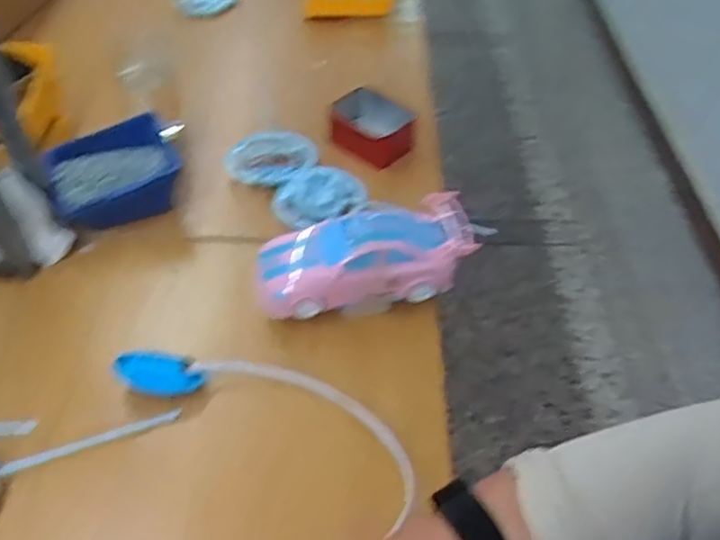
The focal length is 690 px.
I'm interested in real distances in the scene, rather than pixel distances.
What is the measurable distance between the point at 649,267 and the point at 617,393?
327 mm

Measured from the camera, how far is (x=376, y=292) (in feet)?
2.178

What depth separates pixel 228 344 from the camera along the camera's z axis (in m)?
0.669

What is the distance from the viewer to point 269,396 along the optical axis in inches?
25.11

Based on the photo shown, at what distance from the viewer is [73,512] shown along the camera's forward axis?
1.822 ft

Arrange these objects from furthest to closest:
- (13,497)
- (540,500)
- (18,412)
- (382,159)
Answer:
(382,159) → (18,412) → (13,497) → (540,500)

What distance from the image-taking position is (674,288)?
1.599 metres

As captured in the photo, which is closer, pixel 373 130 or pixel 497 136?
pixel 373 130

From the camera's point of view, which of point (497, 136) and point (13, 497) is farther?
point (497, 136)

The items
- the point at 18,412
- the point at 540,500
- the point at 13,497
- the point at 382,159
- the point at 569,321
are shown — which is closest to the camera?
the point at 540,500

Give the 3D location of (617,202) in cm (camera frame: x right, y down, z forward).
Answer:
(61.8, -16.1, 169.3)

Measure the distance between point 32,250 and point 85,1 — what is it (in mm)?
703

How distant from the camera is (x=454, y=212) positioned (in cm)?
67.6

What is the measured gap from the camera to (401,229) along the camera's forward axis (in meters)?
0.652

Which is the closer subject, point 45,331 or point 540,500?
point 540,500

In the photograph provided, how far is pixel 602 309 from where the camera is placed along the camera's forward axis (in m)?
1.619

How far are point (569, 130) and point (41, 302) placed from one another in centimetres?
141.9

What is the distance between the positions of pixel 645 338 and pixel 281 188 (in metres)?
1.086

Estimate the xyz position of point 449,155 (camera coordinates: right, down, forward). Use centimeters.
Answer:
(25.1, -32.3, 196.0)

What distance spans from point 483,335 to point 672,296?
0.429m

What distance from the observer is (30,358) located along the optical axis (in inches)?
26.27

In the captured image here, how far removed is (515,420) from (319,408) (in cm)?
92.1

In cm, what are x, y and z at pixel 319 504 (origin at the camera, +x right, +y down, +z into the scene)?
(-3.6, 20.5, 60.2)
